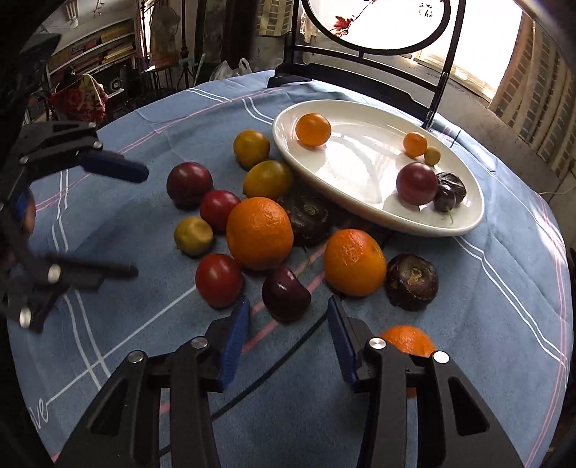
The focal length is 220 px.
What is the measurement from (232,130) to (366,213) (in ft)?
0.702

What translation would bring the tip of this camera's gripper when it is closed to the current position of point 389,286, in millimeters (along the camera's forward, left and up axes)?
(7, -66, 9)

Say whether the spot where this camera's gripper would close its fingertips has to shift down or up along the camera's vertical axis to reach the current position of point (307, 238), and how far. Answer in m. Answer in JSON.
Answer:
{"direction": "up", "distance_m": 0.041}

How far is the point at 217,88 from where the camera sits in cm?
36.9

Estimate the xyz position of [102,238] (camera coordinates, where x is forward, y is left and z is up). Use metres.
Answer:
(0.144, 0.166, 0.006)

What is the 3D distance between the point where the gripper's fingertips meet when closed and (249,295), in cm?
2.8

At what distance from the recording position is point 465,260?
0.533 feet

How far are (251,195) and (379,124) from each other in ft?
0.812

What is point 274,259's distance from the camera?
12.7 centimetres

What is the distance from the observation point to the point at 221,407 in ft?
0.305

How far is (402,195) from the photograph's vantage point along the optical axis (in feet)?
0.588

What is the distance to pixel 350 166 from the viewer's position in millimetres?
216

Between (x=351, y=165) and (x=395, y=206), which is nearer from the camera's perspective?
(x=395, y=206)

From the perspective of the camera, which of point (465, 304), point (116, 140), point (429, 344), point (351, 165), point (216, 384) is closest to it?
point (216, 384)

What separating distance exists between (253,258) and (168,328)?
7.0 centimetres

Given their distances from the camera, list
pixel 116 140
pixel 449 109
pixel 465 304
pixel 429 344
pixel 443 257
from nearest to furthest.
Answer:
1. pixel 429 344
2. pixel 465 304
3. pixel 443 257
4. pixel 116 140
5. pixel 449 109

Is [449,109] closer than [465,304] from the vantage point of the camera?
No

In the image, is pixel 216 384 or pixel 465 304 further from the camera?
pixel 465 304

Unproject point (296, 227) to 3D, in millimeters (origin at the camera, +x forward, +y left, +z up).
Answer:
(150, -5, 12)

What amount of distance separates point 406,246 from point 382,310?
6.5 centimetres

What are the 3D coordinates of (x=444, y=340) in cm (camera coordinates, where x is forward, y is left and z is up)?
(12.0, -11.1, -6.8)

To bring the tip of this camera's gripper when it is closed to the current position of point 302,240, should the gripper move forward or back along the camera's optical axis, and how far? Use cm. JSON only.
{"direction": "forward", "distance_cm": 2.2}

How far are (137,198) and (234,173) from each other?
0.330ft

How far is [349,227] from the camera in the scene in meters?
0.174

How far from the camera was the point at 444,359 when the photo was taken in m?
0.060

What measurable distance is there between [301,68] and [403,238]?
471 millimetres

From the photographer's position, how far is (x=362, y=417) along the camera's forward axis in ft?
0.306
